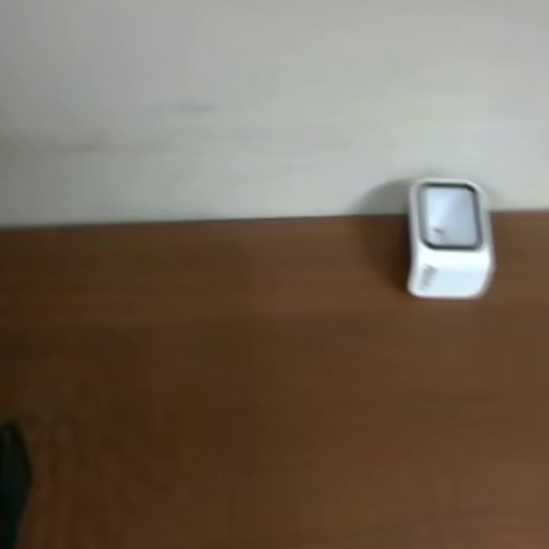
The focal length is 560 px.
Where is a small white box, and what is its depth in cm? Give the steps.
Location: (452, 263)
Edges: (450, 179), (450, 297)
Apparent span = 297 - 179 = 118 px
Real span ≈ 13.9 cm
Depth = focal length × real span / apparent span = 560 × 13.9 / 118 = 66.0 cm
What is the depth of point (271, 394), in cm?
57.4
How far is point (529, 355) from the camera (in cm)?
62.1
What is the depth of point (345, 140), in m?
0.646
